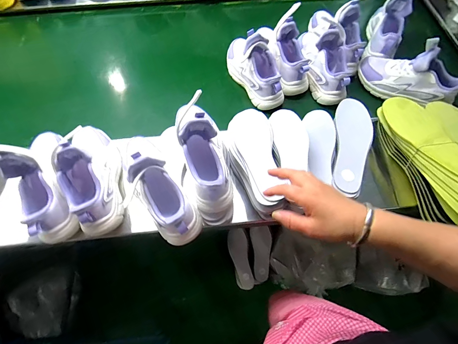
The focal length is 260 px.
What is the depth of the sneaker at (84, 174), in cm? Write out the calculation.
Edges: (72, 132), (116, 229)
Physical span across the line of sight ≈ 21.3 cm
Span in pixels = √((116 − 72)² + (229 − 132)²) = 107 px
Depth = focal length × physical span ÷ span in pixels = 260 × 21.3 ÷ 107 = 51.8 cm
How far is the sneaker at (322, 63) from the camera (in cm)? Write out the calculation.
Edges: (313, 32), (329, 105)
Physical span across the line of sight ≈ 20.2 cm
Span in pixels = √((329 − 313)² + (105 − 32)²) = 75 px
Depth = focal length × physical span ÷ span in pixels = 260 × 20.2 ÷ 75 = 70.0 cm
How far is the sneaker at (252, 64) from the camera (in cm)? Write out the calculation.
Edges: (247, 31), (275, 108)
Physical span across the line of sight ≈ 21.6 cm
Span in pixels = √((275 − 247)² + (108 − 31)²) = 82 px
Depth = focal length × physical span ÷ span in pixels = 260 × 21.6 ÷ 82 = 68.5 cm
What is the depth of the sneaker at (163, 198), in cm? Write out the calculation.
Edges: (128, 142), (190, 242)
Physical span across the line of sight ≈ 21.8 cm
Span in pixels = √((190 − 128)² + (242 − 142)²) = 118 px
Depth = focal length × physical span ÷ span in pixels = 260 × 21.8 ÷ 118 = 48.0 cm
